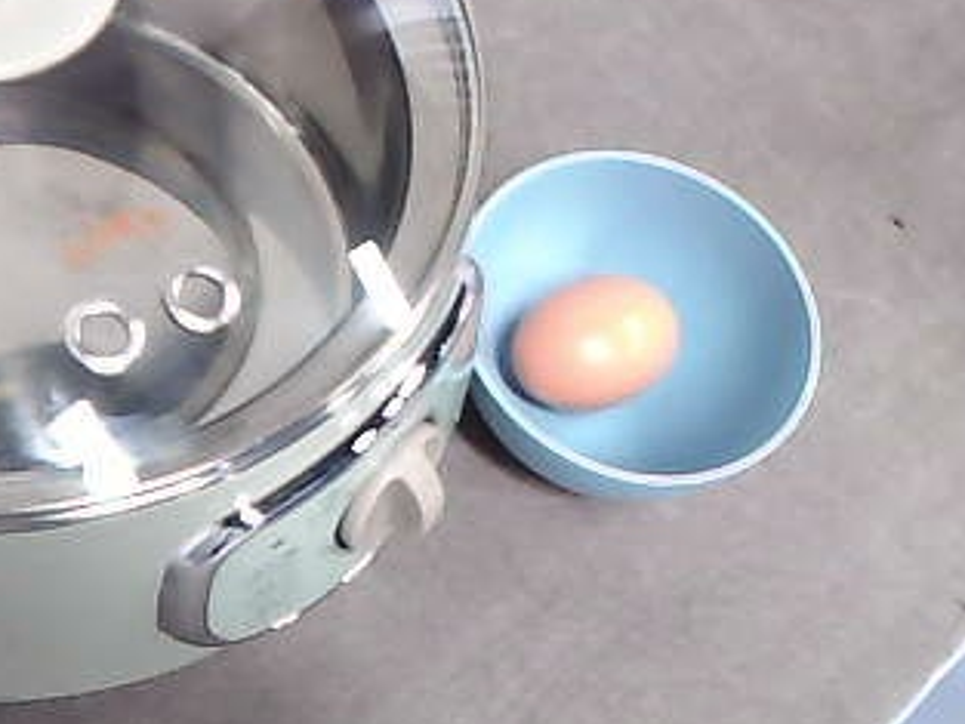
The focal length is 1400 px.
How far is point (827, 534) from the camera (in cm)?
48.9
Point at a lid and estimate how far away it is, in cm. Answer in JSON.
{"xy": [13, 174], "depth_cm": 42.7}
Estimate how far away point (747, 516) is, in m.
0.485
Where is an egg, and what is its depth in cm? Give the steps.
Pixel: (602, 337)
Endpoints: (513, 363), (677, 322)
Apparent span = sqrt((677 - 513)**2 + (363 - 322)**2) = 169 px
Actual span ~ 5.6 cm
Distance from the camera = focal length * actual span / apparent span = 1400 * 5.6 / 169 = 46.4 cm
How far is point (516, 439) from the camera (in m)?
0.433
